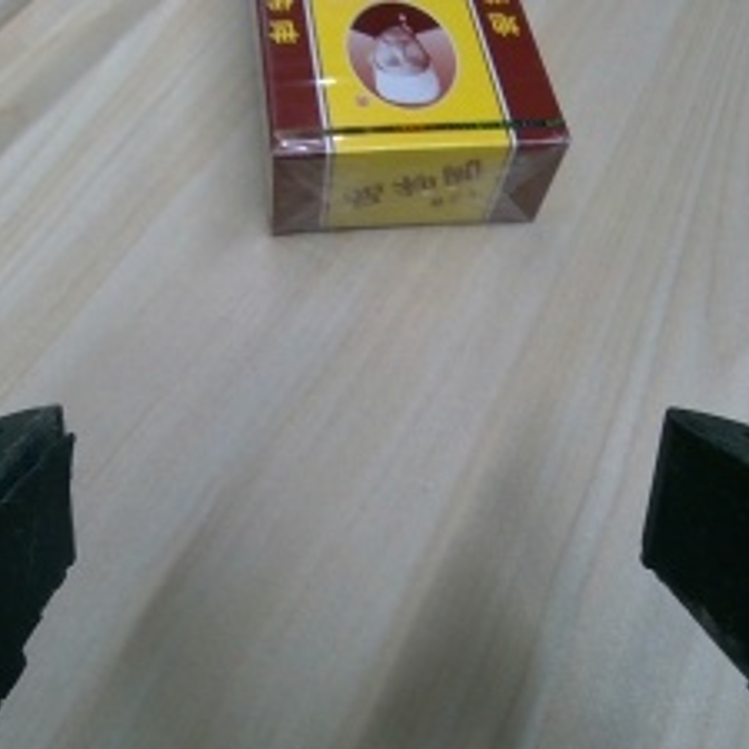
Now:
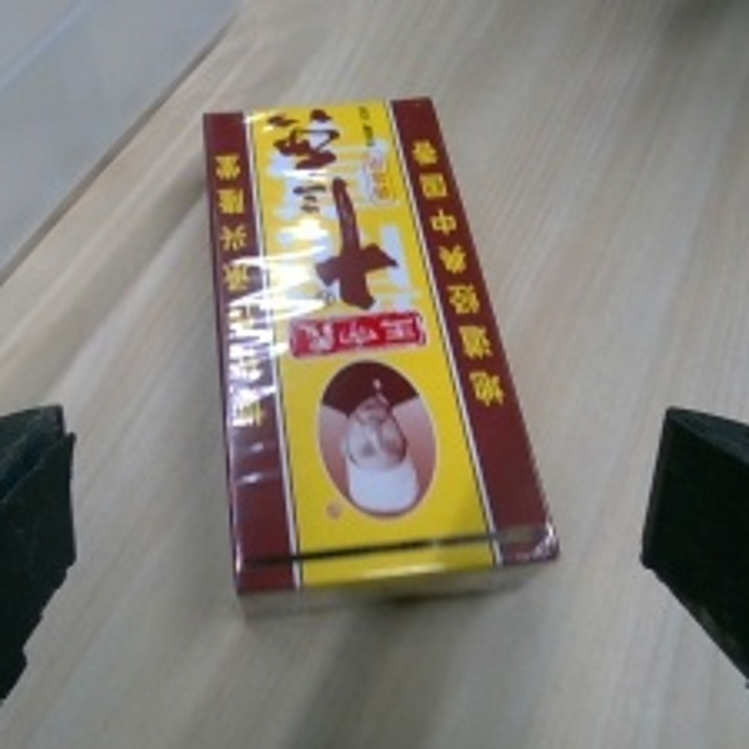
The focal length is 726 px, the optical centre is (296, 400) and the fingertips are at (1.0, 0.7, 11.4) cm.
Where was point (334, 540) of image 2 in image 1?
[363, 121]
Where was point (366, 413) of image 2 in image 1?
[392, 37]
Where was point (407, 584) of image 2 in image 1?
[429, 165]
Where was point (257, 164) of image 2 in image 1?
out of view
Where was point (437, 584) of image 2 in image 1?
[455, 180]
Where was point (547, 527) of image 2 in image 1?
[558, 122]
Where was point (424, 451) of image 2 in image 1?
[445, 64]
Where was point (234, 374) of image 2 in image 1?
[270, 8]
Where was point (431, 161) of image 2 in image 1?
out of view
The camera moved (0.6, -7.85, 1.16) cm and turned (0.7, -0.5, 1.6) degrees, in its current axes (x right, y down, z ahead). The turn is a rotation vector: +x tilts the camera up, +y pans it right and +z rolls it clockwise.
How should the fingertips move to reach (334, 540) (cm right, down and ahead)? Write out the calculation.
Same point in image 1: (363, 121)
Lens distortion: small
Corrected for the turn = (363, 121) rotated by (-0.7, 0.5, -1.6) degrees = (361, 129)
Disparity in y = 129 − 540 = -411 px
Pixels from centre = 129 − 400 = -271 px
Depth = (focal length × move down − pixels from centre × move ahead) ÷ disparity = (726 × (-7.85) − (-271) × 1.16) ÷ (-411) = (-5699.1 − (-314.36)) ÷ (-411) = -5384.74 ÷ (-411) = 13.1 cm
Right of the camera = (x − centre x) × depth ÷ focal length = (334 − 296) × 13.1 ÷ 726 = 0.7 cm
Down from the camera = (y − centre y) × depth ÷ focal length = (540 − 400) × 13.1 ÷ 726 = 2.5 cm
From the fingertips = (right, down, depth) − fingertips = (0.7, 2.5, 13.1) − (1.0, 0.7, 11.4) = (-0.3, 1.8, 1.7) cm
Would the fingertips close on that exact spot? no
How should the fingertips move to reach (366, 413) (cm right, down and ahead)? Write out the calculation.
Same point in image 1: (392, 37)
Lens distortion: small
Corrected for the turn = (392, 37) rotated by (-0.7, 0.5, -1.6) degrees = (388, 45)
Disparity in y = 45 − 413 = -368 px
Pixels from centre = 45 − 400 = -355 px
Depth = (focal length × move down − pixels from centre × move ahead) ÷ disparity = (726 × (-7.85) − (-355) × 1.16) ÷ (-368) = (-5699.1 − (-411.8)) ÷ (-368) = -5287.3 ÷ (-368) = 14.4 cm
Right of the camera = (x − centre x) × depth ÷ focal length = (366 − 296) × 14.4 ÷ 726 = 1.4 cm
Down from the camera = (y − centre y) × depth ÷ focal length = (413 − 400) × 14.4 ÷ 726 = 0.3 cm
From the fingertips = (right, down, depth) − fingertips = (1.4, 0.3, 14.4) − (1.0, 0.7, 11.4) = (0.4, -0.4, 3.0) cm
Would the fingertips close on that exact spot? no
